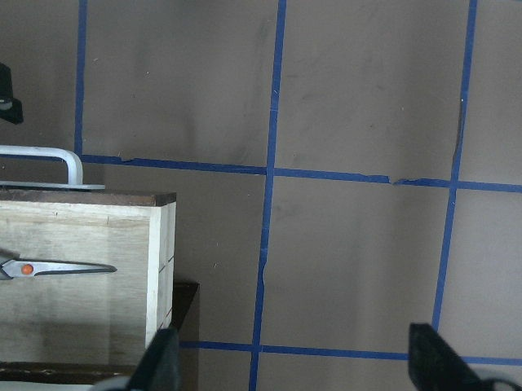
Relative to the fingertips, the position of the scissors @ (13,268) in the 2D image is higher.
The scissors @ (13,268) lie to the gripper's left.
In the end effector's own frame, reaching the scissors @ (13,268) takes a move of 25.2 cm to the left, 3.1 cm down and 19.5 cm forward.
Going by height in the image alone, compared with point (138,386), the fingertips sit higher.
